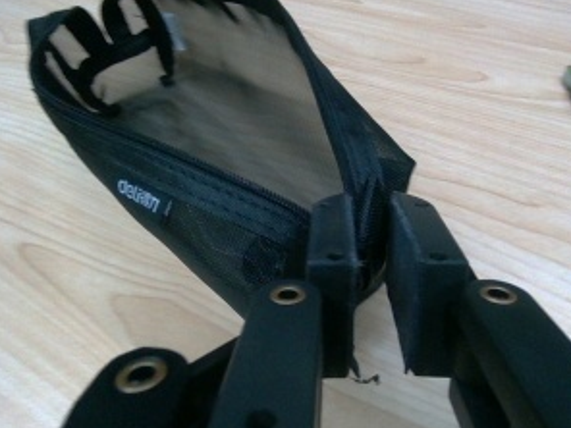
Tell me whether point (529,64) is closer to the camera than point (350,199). -> no
Please report the distance between the lens and point (51,6). Reply in plain English. -> The depth of point (51,6) is 36.2cm.
In this photo, does point (213,218) lie less than 20cm from the point the shot was taken from? -> yes
I want to know how far point (489,97) is from the camera. Reply in plain English. -> Point (489,97) lies at roughly 24.1cm from the camera.
what depth is point (199,53) at
Reply in plain English. -> The camera is separated from point (199,53) by 26.9cm.
